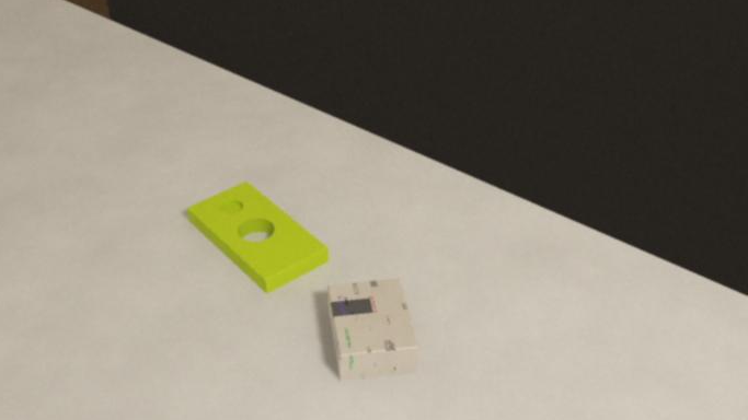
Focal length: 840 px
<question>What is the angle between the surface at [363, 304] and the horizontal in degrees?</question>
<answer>0 degrees.</answer>
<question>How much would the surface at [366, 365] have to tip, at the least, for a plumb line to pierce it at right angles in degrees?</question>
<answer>90 degrees.</answer>
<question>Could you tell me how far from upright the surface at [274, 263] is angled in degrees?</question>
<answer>90 degrees.</answer>
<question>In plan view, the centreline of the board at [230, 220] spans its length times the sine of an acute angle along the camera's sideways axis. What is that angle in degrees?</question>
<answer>41 degrees.</answer>
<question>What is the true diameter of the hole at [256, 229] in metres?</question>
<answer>0.027 metres.</answer>
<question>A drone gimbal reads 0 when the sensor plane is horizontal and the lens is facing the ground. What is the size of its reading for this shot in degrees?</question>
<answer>52 degrees.</answer>
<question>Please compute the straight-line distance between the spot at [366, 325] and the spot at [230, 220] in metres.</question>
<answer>0.152 metres.</answer>
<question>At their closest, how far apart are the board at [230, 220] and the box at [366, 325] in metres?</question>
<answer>0.039 metres.</answer>
